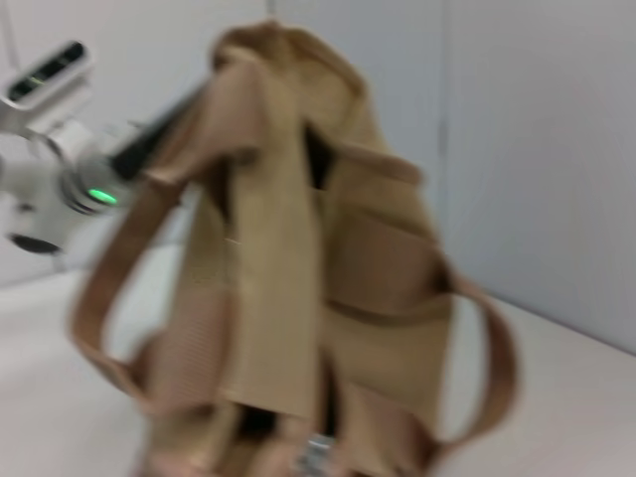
Input: Checking: how far is the point at [147, 284] from my camera right now? No need to be exact.
Output: It's 840 millimetres away.
Input: Is it more than 1200 millimetres from the camera to the point at [469, 411]? Yes or no?
Output: no
Input: What's the distance to the point at [63, 54] from the camera position? No need to be exact.
Output: About 400 millimetres.
Input: From where the camera sits, does the point at [556, 146] lie nearer than the point at [408, 48]? Yes or no?
Output: yes
Input: what is distance of the point at [7, 273] to the camera
No need to be exact.
Output: The depth is 859 millimetres.
